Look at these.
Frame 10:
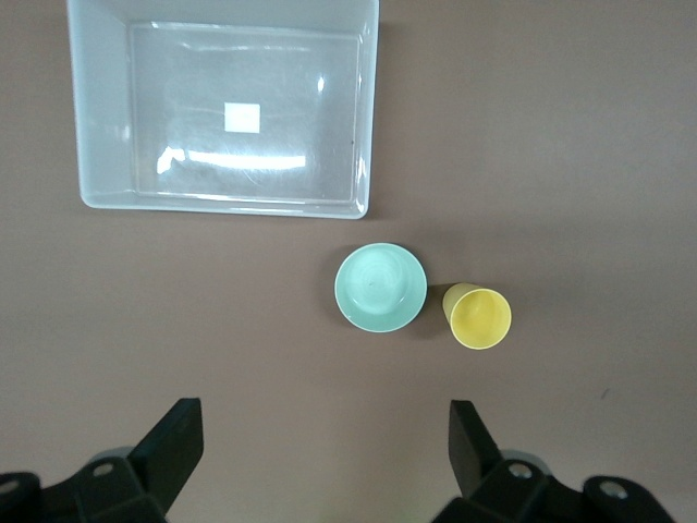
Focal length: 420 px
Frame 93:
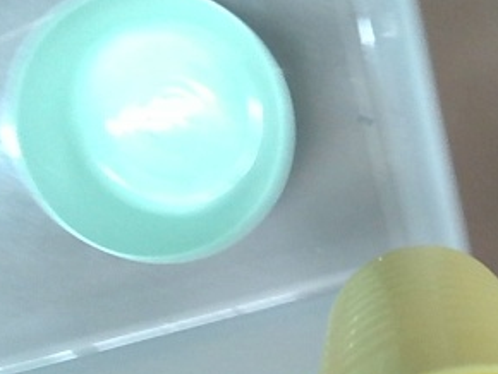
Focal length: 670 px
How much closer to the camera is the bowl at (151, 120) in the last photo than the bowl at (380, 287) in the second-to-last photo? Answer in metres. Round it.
0.26 meters
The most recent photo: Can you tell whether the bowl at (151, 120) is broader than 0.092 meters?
Yes
